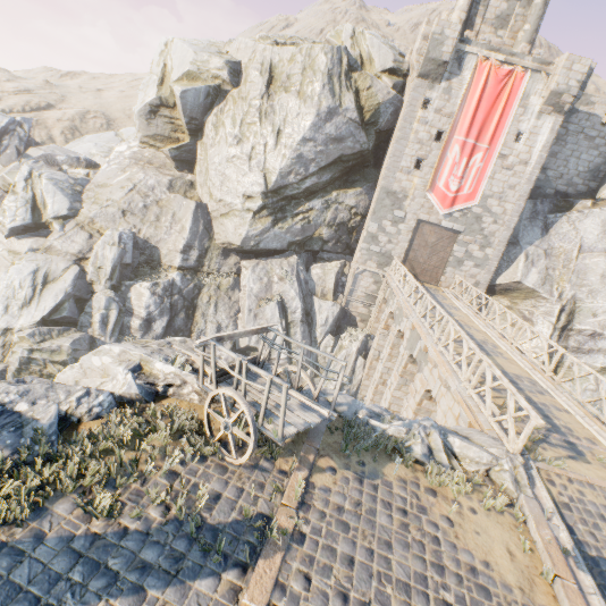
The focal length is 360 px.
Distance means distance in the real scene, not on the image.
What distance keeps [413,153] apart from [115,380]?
22252 mm

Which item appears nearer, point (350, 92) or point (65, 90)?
point (350, 92)

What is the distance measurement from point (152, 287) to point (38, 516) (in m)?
20.0

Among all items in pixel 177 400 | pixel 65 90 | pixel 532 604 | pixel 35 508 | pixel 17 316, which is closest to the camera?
pixel 35 508

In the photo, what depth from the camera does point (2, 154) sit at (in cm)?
2581

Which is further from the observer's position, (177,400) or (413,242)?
(413,242)

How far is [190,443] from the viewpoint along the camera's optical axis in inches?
227

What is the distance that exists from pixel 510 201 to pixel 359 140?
10.4m

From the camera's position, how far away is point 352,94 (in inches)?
922

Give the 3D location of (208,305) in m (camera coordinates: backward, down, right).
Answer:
(-24.45, 0.17, -6.47)

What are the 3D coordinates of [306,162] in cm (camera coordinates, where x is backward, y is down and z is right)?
(-2350, -917, 22)

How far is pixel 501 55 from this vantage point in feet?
68.8

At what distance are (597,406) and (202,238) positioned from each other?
26728 millimetres

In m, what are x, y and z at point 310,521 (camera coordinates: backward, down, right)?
(-5.33, 3.15, 0.10)

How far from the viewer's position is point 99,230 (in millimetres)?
24169

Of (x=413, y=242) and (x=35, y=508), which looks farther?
(x=413, y=242)

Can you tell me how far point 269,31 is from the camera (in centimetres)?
7458

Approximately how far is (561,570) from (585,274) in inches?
931

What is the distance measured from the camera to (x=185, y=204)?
25627mm

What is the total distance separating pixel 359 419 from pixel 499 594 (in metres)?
3.52

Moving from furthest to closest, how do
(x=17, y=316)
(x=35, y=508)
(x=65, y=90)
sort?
(x=65, y=90) → (x=17, y=316) → (x=35, y=508)

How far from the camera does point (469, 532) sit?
599cm

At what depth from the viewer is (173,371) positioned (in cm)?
689
